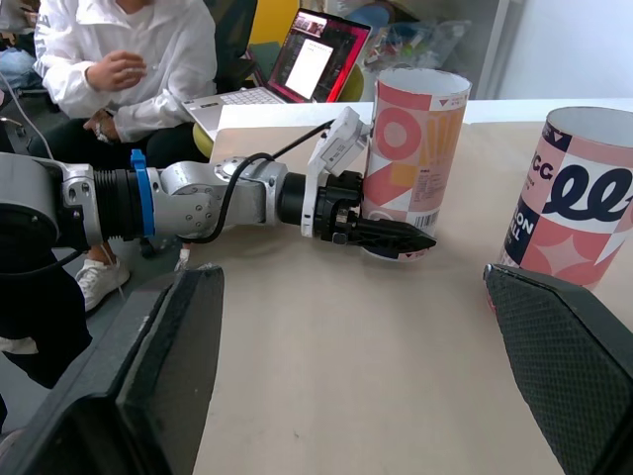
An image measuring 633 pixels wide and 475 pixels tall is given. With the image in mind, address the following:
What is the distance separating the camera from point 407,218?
330mm

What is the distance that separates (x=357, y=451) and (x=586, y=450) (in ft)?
0.60

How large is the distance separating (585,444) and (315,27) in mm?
1121

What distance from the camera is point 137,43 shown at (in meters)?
0.97

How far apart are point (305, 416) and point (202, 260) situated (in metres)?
0.18

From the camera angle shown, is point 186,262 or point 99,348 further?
point 186,262

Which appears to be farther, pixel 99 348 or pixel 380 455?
pixel 380 455

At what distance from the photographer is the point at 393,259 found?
35.1 centimetres

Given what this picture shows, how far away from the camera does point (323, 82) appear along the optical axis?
0.98 meters

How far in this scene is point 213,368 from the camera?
8.7 cm

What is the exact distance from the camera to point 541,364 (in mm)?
79

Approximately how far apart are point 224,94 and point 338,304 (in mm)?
893

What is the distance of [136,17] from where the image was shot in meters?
0.94

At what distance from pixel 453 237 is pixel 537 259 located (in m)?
0.14

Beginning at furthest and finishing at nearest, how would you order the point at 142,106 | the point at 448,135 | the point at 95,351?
1. the point at 142,106
2. the point at 448,135
3. the point at 95,351

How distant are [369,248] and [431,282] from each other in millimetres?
61

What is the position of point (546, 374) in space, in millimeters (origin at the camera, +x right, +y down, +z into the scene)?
(46, 27, 77)

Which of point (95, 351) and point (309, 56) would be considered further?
point (309, 56)

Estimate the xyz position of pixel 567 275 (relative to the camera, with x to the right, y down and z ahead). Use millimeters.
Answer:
(158, 23, 245)

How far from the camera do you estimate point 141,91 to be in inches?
40.35

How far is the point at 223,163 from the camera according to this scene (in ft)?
1.23

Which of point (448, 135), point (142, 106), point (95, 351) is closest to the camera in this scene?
point (95, 351)

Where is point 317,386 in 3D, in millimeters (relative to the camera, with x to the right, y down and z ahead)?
(-1, 98, 258)
